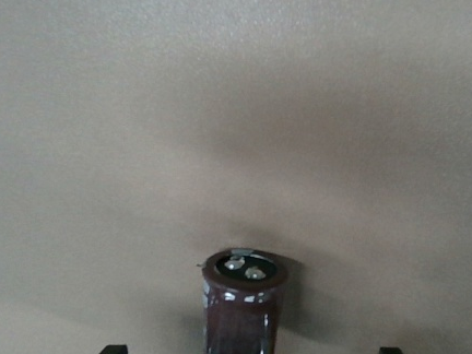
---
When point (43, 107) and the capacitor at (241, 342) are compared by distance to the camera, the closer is the capacitor at (241, 342).
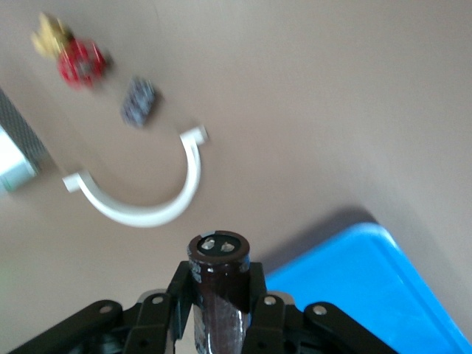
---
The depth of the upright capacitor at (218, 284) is 5 in.
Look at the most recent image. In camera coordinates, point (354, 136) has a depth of 14 in.
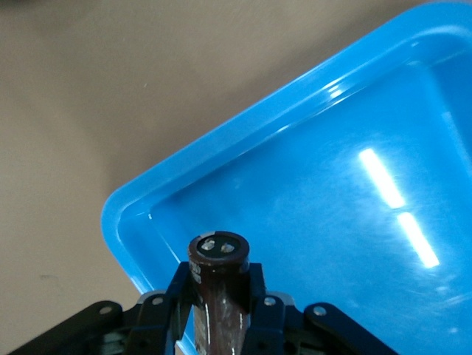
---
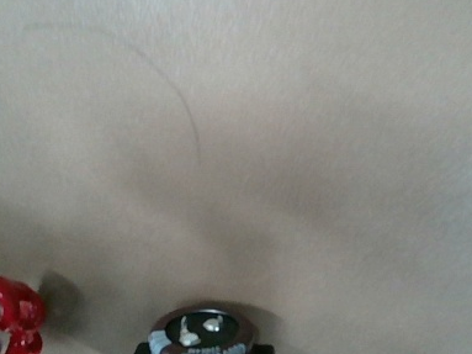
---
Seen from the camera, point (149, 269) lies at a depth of 6 in.
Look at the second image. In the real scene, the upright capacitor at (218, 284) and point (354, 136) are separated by 11 in, point to point.
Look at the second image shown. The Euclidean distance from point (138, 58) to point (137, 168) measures 5 in.
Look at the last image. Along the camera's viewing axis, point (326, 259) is 6 in out.
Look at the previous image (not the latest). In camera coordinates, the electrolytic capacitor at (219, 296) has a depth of 5 in.
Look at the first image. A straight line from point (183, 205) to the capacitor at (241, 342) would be 2 in long.
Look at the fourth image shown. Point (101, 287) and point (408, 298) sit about 4 in from each other.
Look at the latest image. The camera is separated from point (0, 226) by 6 in.
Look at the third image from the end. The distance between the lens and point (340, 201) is 15 in.
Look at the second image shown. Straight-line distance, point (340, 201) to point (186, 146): 8 in.
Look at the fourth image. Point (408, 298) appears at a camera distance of 6 in.
